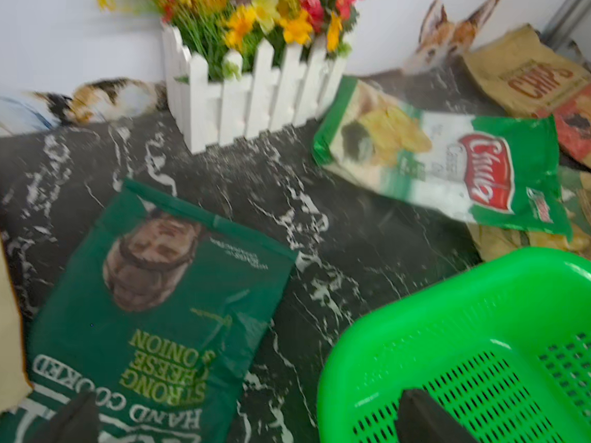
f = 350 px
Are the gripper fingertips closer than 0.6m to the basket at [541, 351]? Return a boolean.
True
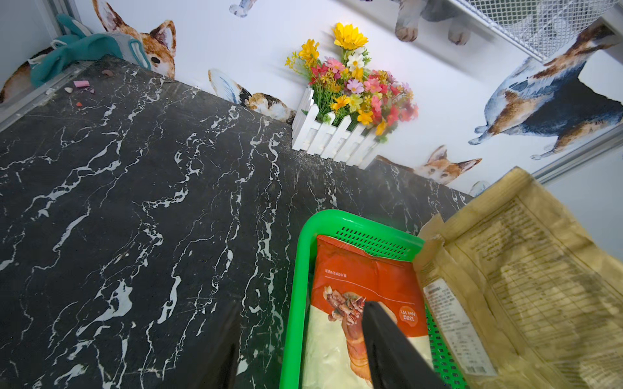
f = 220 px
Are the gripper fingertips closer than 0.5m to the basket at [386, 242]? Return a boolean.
True
